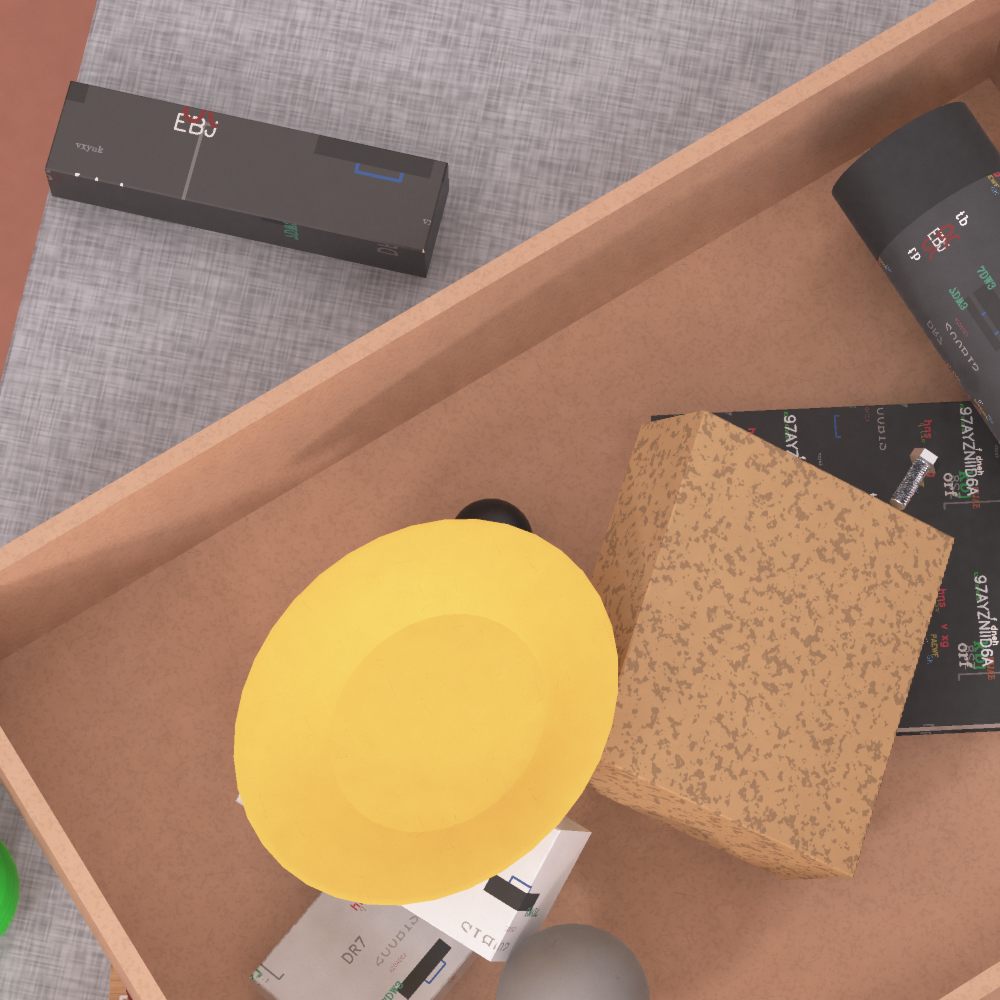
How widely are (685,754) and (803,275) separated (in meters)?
0.299

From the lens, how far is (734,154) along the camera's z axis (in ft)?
6.307

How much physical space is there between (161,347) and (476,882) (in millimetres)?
366

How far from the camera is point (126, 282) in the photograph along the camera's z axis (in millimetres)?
2014

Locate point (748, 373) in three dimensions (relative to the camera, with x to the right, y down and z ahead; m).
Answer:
(0.120, -0.061, 1.995)

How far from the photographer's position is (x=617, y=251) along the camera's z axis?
1948mm

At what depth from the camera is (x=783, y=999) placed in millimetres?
1900

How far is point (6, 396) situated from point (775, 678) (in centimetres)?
41.1

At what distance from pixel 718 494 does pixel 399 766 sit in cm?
18.6

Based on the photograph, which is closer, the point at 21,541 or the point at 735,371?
the point at 21,541

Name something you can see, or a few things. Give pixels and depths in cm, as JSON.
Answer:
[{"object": "box", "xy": [361, 956], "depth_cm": 188.0}]

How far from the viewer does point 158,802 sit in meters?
1.930

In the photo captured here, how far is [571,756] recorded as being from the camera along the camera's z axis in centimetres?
178.5

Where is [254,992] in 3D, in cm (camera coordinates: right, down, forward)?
(-11.3, 22.6, 190.2)

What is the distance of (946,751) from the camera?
193.6cm

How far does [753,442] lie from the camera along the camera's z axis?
1854 mm
